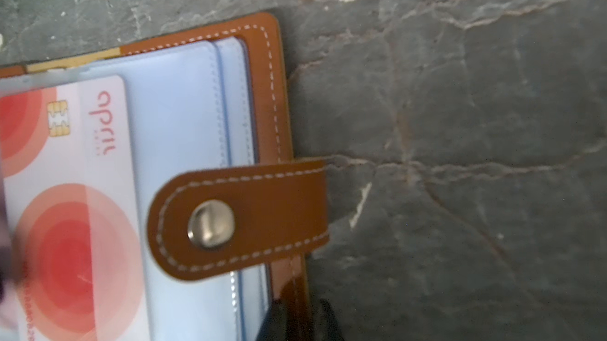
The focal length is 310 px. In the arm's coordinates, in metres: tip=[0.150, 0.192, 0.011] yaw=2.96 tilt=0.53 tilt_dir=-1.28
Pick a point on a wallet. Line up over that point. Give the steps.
Wallet: pixel (205, 78)
Spot straight below the gripper: (297, 315)
Offset right in the image: about -0.026 m
Offset up in the image: about 0.067 m
Image right, in the arm's axes = (cos(yaw), sin(yaw)) = (cos(2.96), sin(2.96)) = (-0.984, 0.181)
Image up, in the arm's axes = (-sin(yaw), cos(yaw)) = (-0.181, -0.984)
Move = offset right * image right + offset up * image up = -0.026 * (-0.984, 0.181) + 0.067 * (-0.181, -0.984) = (0.013, -0.071) m
New position = tip + move = (0.150, 0.192) + (0.013, -0.071) = (0.163, 0.121) m
Length of the move = sqrt(0.013^2 + (-0.071)^2) = 0.072 m
Lined up to begin with (within 0.02 m)? 0.072 >= 0.02, so no
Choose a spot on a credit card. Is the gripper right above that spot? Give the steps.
Credit card: pixel (63, 127)
Spot straight below the gripper: (297, 315)
Offset right in the image: about -0.078 m
Offset up in the image: about 0.055 m
Image right, in the arm's axes = (cos(yaw), sin(yaw)) = (cos(2.96), sin(2.96)) = (-0.984, 0.181)
Image up, in the arm's axes = (-sin(yaw), cos(yaw)) = (-0.181, -0.984)
Move = offset right * image right + offset up * image up = -0.078 * (-0.984, 0.181) + 0.055 * (-0.181, -0.984) = (0.067, -0.068) m
New position = tip + move = (0.150, 0.192) + (0.067, -0.068) = (0.217, 0.124) m
Length of the move = sqrt(0.067^2 + (-0.068)^2) = 0.095 m
Lined up (within 0.02 m)? 0.095 >= 0.02, so no
